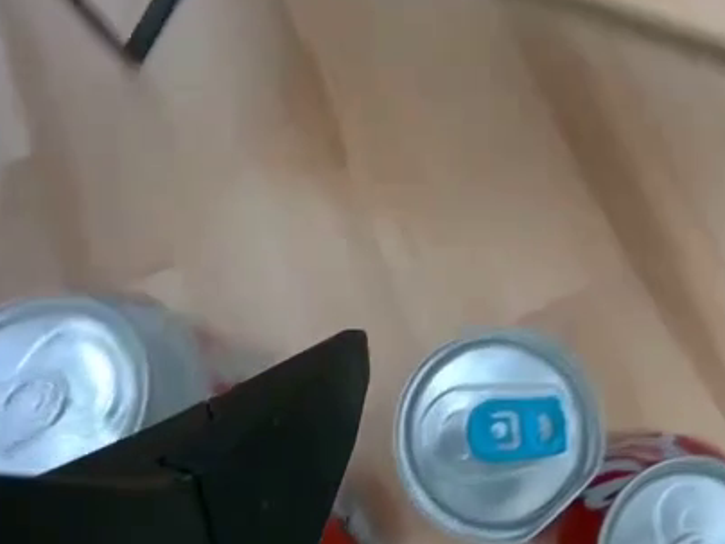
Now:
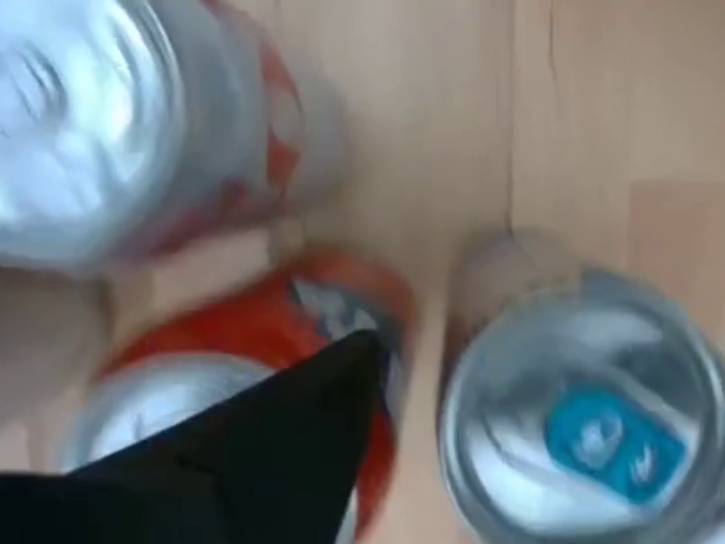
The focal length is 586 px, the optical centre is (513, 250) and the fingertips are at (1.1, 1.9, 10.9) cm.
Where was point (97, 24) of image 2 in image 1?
[88, 343]
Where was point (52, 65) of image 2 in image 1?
[60, 375]
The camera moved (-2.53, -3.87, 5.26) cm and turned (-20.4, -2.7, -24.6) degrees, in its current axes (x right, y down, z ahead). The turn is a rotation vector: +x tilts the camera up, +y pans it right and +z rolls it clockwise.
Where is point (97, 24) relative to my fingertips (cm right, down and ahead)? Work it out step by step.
Match in image 1: (88, 343)
Lens distortion: small
With the camera's turn undone = (88, 343) rotated by (20.4, 2.7, 24.6) degrees = (149, -49)
Disparity in y = -49 - 24 = -73 px
Pixels from centre = -49 - 250 = -299 px
Depth = (focal length * move down - pixels from centre * move ahead) / disparity = (586 * (-3.87) - (-299) * 5.26) / (-73) = (-2267.82 - (-1572.74)) / (-73) = -695.08 / (-73) = 9.5 cm
Right of the camera = (x - centre x) * depth / focal length = (97 - 513) * 9.5 / 586 = -6.7 cm
Down from the camera = (y - centre y) * depth / focal length = (24 - 250) * 9.5 / 586 = -3.7 cm
Offset = (right, down, depth) - fingertips = (-6.7, -3.7, 9.5) - (1.1, 1.9, 10.9) = (-7.8, -5.6, -1.4) cm
Would the fingertips close on that exact spot? no
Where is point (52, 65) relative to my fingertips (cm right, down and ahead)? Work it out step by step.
Match in image 1: (60, 375)
Lens distortion: small
With the camera's turn undone = (60, 375) rotated by (20.4, 2.7, 24.6) degrees = (116, -28)
Disparity in y = -28 - 65 = -93 px
Pixels from centre = -28 - 250 = -278 px
Depth = (focal length * move down - pixels from centre * move ahead) / disparity = (586 * (-3.87) - (-278) * 5.26) / (-93) = (-2267.82 - (-1462.28)) / (-93) = -805.54 / (-93) = 8.7 cm
Right of the camera = (x - centre x) * depth / focal length = (52 - 513) * 8.7 / 586 = -6.8 cm
Down from the camera = (y - centre y) * depth / focal length = (65 - 250) * 8.7 / 586 = -2.7 cm
Offset = (right, down, depth) - fingertips = (-6.8, -2.7, 8.7) - (1.1, 1.9, 10.9) = (-7.9, -4.6, -2.2) cm
Would the fingertips close on that exact spot? no
